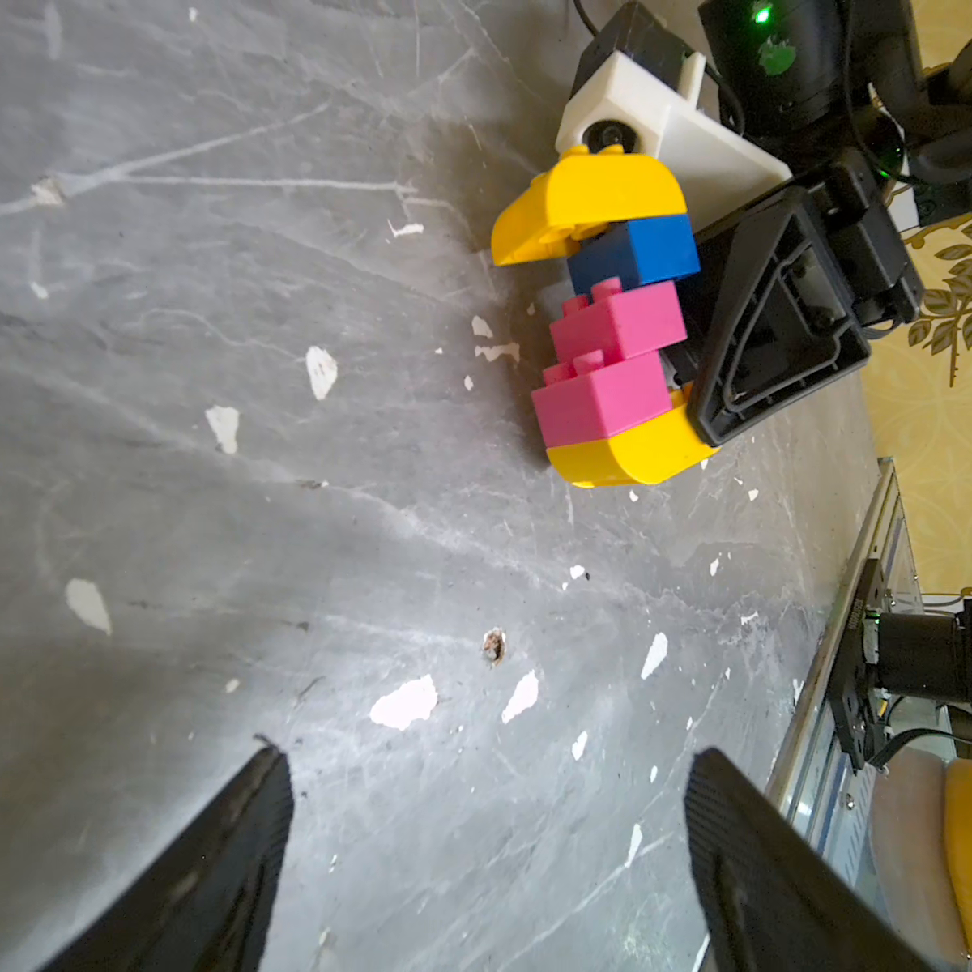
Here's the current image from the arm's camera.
Along its own axes, the gripper should go toward the blue brick by 5 cm right and 7 cm up.
To be level with the blue brick, the gripper must still advance 12 cm.
